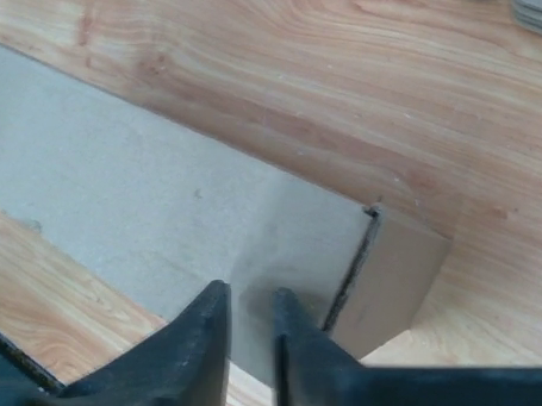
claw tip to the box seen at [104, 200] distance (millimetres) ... 66
